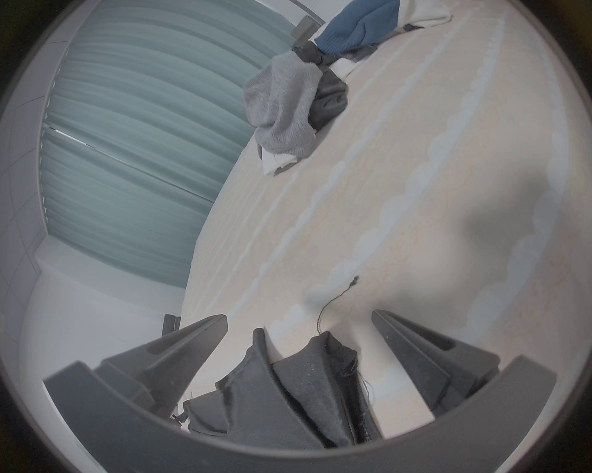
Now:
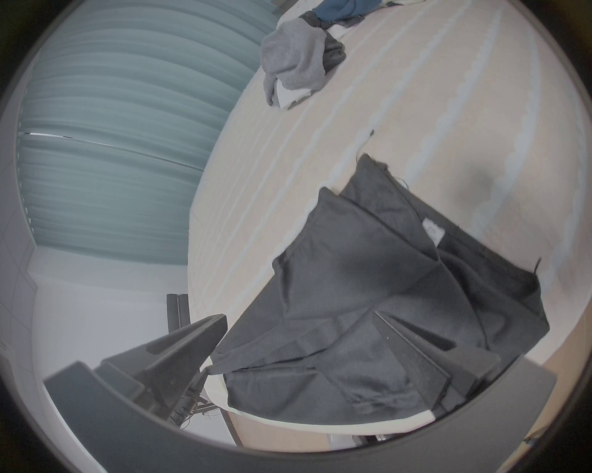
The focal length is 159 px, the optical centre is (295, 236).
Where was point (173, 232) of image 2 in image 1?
[179, 256]
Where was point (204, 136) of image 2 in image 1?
[217, 169]
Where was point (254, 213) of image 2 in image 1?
[226, 299]
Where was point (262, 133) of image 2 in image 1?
[250, 195]
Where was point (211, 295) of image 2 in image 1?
hidden
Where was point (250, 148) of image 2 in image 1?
[239, 209]
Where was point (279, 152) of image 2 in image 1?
[254, 236]
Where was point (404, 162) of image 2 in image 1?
[383, 366]
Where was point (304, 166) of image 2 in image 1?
[268, 279]
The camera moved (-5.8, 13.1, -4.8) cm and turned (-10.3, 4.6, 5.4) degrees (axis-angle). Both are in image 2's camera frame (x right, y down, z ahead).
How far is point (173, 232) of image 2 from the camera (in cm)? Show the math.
Same point in image 1: (179, 256)
Lens distortion: too large to triangulate
Estimated depth ≈ 163.8 cm
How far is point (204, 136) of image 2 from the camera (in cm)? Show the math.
Same point in image 1: (217, 169)
Lens distortion: too large to triangulate
Estimated depth ≈ 109.1 cm
